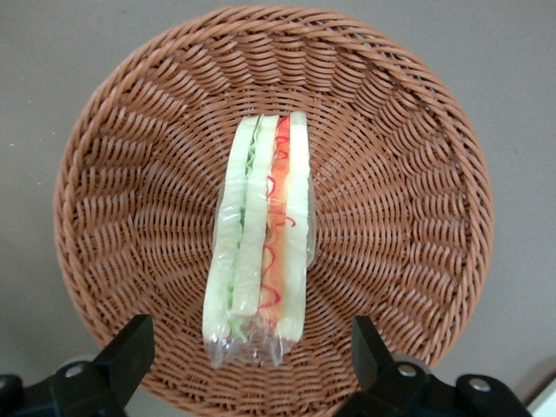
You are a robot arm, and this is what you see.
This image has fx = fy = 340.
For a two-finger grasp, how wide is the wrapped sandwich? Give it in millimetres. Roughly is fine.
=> 53 millimetres
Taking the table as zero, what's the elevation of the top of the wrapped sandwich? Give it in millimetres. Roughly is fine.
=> 134 millimetres
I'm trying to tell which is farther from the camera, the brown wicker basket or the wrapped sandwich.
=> the brown wicker basket
